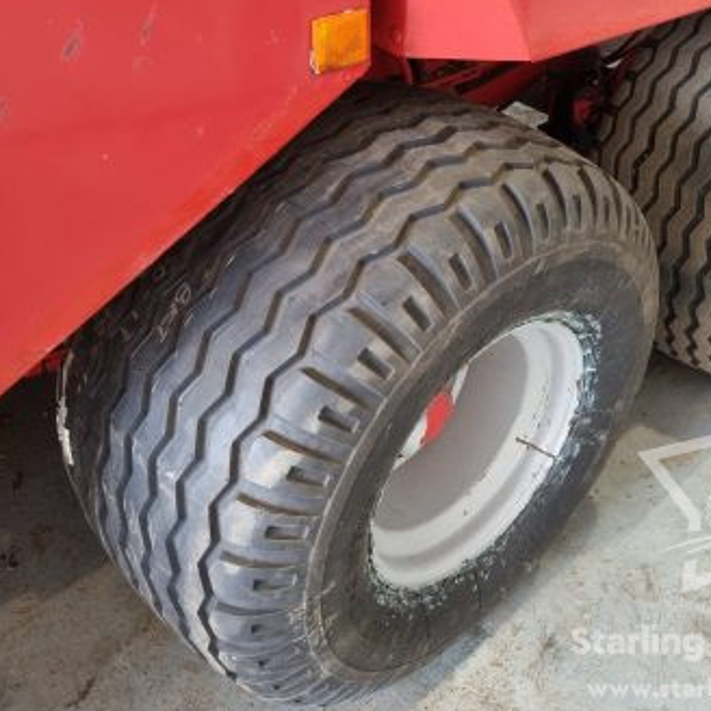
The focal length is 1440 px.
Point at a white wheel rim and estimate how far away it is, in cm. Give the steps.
Location: (480, 456)
Edge pixels: (389, 584), (569, 328)
Size in pixels = sqrt((569 - 389)**2 + (584 - 328)**2) = 313 px
Physical size ~ 53.8 cm
Distance = focal length * physical size / size in pixels = 1440 * 53.8 / 313 = 247.5 cm
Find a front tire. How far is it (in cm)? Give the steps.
Location: (345, 384)
Edge pixels: (154, 610), (566, 150)
Size in pixels = sqrt((566 - 154)**2 + (610 - 150)**2) = 618 px
Physical size ~ 82.8 cm
Distance = focal length * physical size / size in pixels = 1440 * 82.8 / 618 = 192.9 cm
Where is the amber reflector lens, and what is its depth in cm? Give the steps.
Location: (341, 40)
Edge pixels: (313, 68), (365, 16)
Size in pixels = sqrt((365 - 313)**2 + (68 - 16)**2) = 74 px
Physical size ~ 9.0 cm
Distance = focal length * physical size / size in pixels = 1440 * 9.0 / 74 = 175.1 cm
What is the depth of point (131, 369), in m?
1.920
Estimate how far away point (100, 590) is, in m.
2.533
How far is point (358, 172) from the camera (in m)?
1.928
